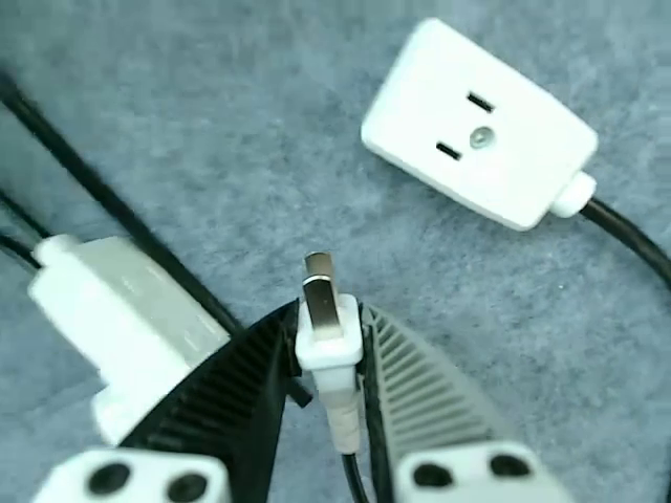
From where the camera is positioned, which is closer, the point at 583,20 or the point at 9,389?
the point at 583,20

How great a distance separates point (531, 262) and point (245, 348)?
0.089 metres

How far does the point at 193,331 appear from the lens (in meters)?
0.139

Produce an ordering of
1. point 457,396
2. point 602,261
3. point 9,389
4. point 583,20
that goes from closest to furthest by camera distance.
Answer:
point 457,396 → point 583,20 → point 602,261 → point 9,389

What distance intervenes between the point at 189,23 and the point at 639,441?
7.82 inches

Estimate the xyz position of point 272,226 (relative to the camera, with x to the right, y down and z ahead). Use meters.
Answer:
(-0.020, -0.007, 0.145)

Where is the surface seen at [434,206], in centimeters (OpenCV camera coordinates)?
(2.9, -1.3, 13.9)

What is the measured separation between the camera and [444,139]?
0.366ft

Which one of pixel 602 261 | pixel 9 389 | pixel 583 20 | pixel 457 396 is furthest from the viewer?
pixel 9 389

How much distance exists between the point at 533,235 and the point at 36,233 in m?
0.153

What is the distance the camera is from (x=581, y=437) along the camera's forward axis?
17.0 cm

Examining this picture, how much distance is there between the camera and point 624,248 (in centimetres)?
14.1

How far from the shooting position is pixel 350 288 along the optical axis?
152 millimetres

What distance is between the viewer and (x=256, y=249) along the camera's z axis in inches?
5.83

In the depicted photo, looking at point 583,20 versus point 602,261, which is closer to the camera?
point 583,20

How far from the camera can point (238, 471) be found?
0.078 m

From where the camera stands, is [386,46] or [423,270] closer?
[386,46]

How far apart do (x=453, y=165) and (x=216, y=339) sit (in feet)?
0.283

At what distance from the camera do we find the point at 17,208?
0.147 meters

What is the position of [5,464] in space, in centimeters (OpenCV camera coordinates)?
(-13.8, 8.9, 19.6)

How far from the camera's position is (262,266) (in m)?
0.151

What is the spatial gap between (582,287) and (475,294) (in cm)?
3.2
